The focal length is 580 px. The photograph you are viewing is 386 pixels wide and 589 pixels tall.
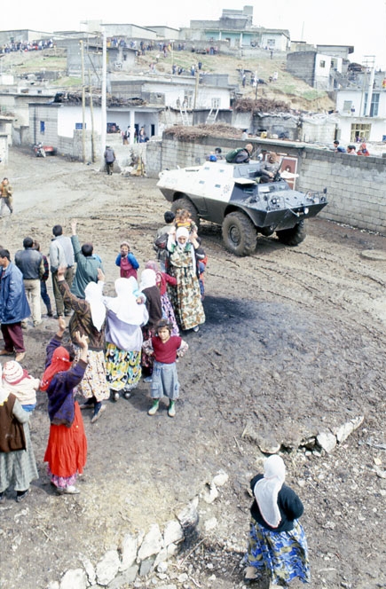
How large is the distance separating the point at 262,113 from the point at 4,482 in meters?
21.8

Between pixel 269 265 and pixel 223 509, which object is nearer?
pixel 223 509

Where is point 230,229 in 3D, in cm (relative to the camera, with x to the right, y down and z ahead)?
(74, -130, 1155)

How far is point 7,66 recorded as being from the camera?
179 ft

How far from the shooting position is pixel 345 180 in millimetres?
14266

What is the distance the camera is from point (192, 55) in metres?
55.8

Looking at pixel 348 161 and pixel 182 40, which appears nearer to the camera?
pixel 348 161

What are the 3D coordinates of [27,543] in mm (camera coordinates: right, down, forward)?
(-1228, 1843, 4281)

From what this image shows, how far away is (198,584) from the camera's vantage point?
14.6ft

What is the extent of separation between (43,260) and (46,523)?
392cm

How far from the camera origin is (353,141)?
1041 inches

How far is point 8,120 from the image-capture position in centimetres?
2808

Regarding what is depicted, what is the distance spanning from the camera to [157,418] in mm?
5973

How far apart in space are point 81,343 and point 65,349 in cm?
31

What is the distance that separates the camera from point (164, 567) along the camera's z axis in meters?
4.54

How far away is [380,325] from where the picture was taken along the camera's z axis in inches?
336

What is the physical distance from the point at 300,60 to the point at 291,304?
47600mm

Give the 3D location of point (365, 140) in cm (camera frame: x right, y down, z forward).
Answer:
(764, -683, 2566)

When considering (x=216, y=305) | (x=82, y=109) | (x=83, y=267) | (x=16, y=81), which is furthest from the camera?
(x=16, y=81)

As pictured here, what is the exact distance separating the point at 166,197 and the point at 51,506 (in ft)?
31.3

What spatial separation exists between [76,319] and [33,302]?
245cm

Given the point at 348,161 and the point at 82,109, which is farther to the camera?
the point at 82,109

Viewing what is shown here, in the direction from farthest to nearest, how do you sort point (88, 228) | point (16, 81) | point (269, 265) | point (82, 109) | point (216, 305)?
point (16, 81) → point (82, 109) → point (88, 228) → point (269, 265) → point (216, 305)
